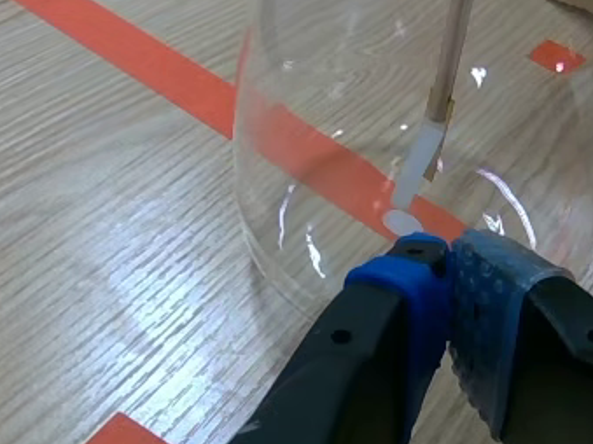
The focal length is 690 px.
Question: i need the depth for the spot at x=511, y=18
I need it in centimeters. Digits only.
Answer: 12.0

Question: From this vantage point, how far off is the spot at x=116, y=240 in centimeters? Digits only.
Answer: 19.5

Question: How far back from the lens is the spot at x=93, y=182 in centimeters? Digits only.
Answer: 20.9

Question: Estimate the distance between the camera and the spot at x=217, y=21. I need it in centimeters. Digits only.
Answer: 26.4

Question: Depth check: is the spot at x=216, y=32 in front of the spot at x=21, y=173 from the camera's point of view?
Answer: No

